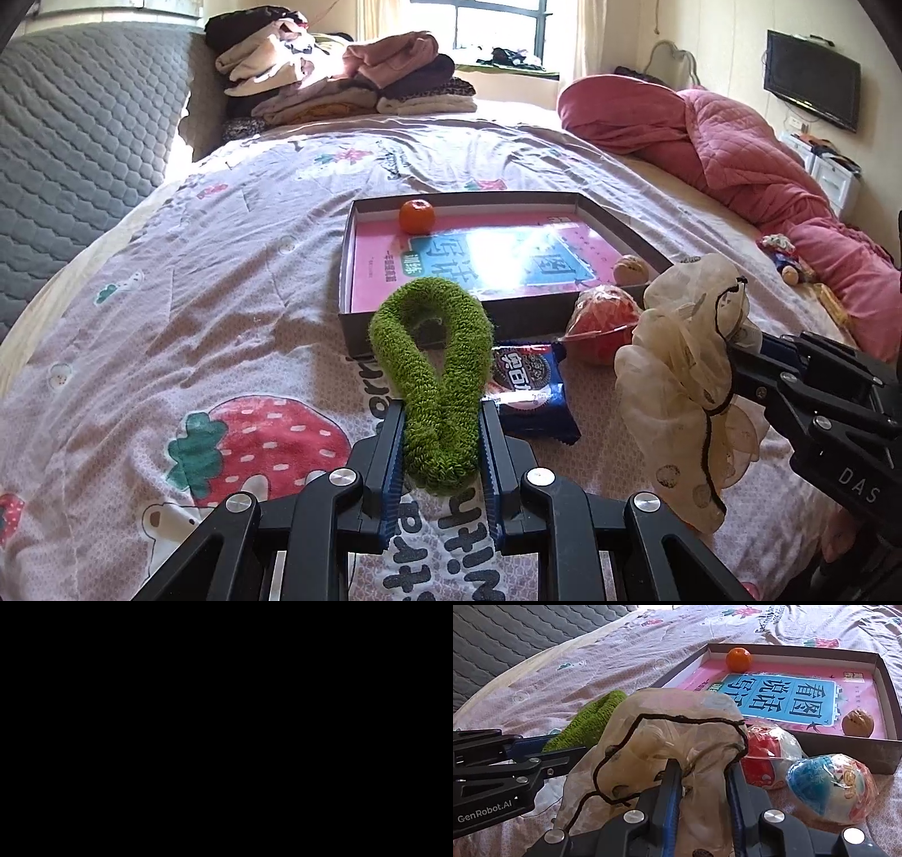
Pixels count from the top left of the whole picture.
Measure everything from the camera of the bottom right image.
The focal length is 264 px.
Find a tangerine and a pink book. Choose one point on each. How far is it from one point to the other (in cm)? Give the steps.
Tangerine: at (739, 659), depth ≈ 40.8 cm
Pink book: at (793, 694), depth ≈ 33.2 cm
Offset across the image ≈ 8.4 cm
Depth offset = 40.8 - 33.2 = 7.6 cm
Distance = √(offset across the image² + depth offset²) = √(8.4² + 7.6²) = 11.3 cm
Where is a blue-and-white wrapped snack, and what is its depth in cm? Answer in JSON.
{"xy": [832, 787], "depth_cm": 14.4}
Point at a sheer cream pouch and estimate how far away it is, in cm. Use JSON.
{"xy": [665, 738], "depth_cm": 10.6}
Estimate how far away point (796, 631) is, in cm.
54.4
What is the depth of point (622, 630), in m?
0.76
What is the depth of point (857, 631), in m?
0.50
